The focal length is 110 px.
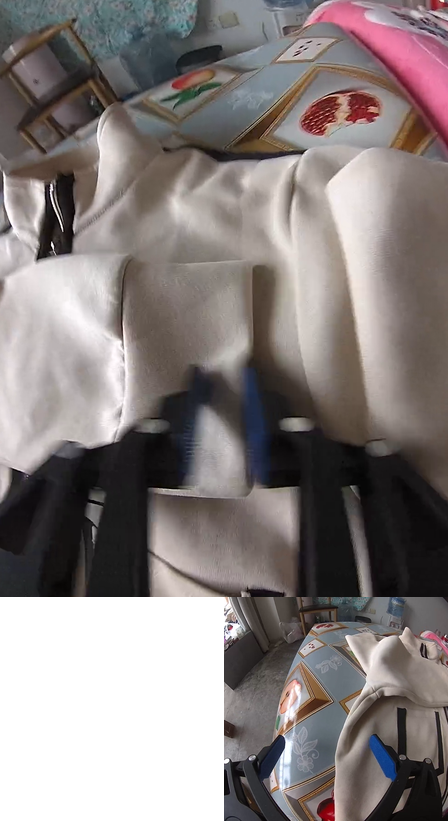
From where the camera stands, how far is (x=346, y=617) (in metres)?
1.131

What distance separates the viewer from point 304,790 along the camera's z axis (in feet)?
0.334

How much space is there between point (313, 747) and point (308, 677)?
0.392ft

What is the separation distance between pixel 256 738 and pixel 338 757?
2.452 ft

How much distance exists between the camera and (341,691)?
16.5 cm

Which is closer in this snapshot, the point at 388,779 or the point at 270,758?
the point at 270,758

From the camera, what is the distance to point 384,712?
143mm

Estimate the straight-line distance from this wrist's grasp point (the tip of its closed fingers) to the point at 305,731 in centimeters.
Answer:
3.2

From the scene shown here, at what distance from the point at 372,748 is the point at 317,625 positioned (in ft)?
1.384

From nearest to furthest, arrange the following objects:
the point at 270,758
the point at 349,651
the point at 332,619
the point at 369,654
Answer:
the point at 270,758, the point at 369,654, the point at 349,651, the point at 332,619

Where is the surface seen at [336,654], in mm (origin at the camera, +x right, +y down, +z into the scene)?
(1, -118, 208)

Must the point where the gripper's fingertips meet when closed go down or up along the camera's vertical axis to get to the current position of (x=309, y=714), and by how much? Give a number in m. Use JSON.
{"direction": "up", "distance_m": 0.025}

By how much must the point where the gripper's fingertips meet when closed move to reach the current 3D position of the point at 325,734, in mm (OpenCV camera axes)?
(-4, 1, 5)

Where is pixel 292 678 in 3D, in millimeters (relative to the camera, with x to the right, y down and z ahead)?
(-87, -62, 196)

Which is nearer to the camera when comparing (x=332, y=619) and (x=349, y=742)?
(x=349, y=742)

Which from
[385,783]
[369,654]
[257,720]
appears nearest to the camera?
[385,783]

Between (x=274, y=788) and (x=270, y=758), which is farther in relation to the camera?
(x=274, y=788)

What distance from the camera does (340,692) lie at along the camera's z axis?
16.4cm

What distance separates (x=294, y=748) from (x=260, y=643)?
134.7 cm

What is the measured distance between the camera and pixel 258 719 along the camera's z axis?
2.092 ft

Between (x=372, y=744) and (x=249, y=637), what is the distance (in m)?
1.310

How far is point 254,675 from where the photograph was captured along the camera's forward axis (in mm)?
820

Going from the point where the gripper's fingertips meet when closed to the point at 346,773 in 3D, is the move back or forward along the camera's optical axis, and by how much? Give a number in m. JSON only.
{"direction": "back", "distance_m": 0.030}

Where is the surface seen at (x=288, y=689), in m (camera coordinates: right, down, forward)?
(-0.090, -0.038, 0.187)

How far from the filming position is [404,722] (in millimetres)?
137

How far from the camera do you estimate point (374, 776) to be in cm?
9.9

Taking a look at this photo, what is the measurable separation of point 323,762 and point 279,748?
0.186ft
